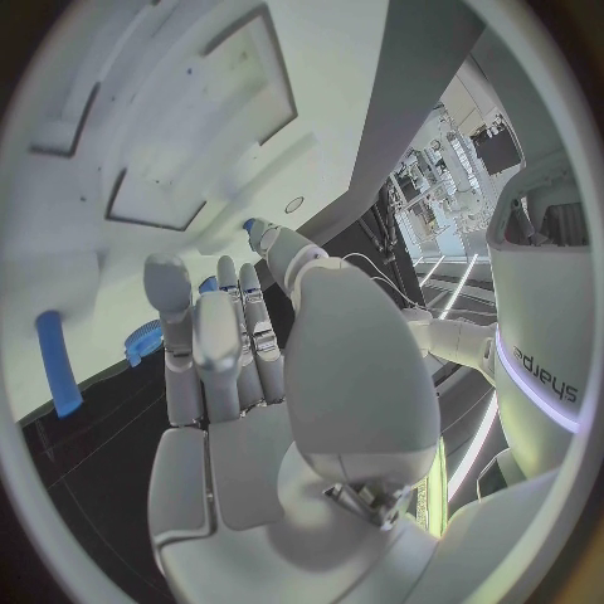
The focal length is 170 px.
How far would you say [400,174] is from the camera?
100.58 inches

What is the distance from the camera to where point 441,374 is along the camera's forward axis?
260.7cm

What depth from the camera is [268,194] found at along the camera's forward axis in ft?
0.393

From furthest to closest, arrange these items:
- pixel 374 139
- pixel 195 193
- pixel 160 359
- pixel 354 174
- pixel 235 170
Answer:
1. pixel 160 359
2. pixel 354 174
3. pixel 374 139
4. pixel 235 170
5. pixel 195 193

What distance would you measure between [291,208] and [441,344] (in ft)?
1.600

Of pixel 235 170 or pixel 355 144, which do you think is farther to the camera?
pixel 355 144

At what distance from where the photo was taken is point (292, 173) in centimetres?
11.6

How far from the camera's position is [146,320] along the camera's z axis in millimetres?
156

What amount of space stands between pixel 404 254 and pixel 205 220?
4.978 feet

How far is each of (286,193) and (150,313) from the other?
17.9 centimetres

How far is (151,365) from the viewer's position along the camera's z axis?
0.589 m

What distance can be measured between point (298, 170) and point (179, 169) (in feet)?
0.320

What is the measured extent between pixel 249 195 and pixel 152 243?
6.7 cm

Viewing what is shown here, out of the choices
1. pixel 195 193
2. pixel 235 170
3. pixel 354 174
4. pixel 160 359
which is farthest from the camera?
pixel 160 359

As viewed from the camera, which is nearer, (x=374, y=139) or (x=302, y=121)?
(x=302, y=121)

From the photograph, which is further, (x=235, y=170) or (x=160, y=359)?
(x=160, y=359)

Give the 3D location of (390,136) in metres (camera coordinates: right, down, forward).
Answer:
(0.113, -0.158, 0.149)

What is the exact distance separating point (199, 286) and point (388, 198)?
658mm

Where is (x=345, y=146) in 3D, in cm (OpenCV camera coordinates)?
(4.4, -11.0, 12.4)

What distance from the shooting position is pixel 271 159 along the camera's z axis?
0.089 m

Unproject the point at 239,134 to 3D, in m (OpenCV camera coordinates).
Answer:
(-0.021, -0.049, 0.049)

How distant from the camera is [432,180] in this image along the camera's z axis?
85.56 inches

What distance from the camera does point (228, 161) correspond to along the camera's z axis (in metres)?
0.057
